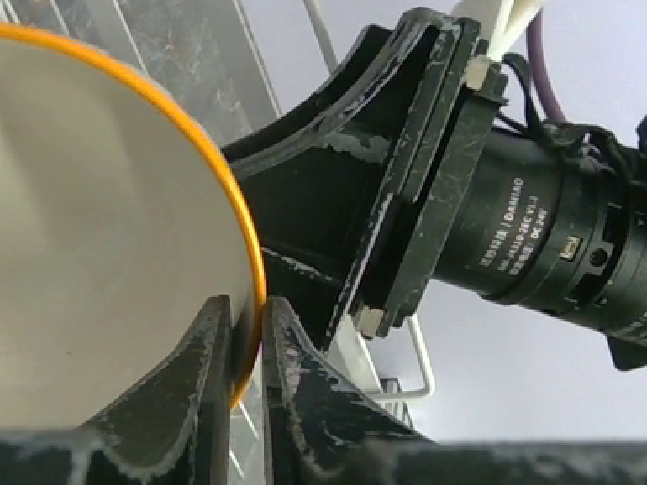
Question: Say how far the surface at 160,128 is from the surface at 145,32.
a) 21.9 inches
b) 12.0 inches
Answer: b

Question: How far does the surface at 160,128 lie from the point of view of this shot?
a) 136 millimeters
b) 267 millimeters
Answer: a

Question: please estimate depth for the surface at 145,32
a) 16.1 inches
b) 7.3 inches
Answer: a

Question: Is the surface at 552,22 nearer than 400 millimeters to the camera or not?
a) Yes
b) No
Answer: b

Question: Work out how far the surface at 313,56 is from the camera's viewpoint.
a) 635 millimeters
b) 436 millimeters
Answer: a

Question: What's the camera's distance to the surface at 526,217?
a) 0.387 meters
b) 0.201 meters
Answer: b

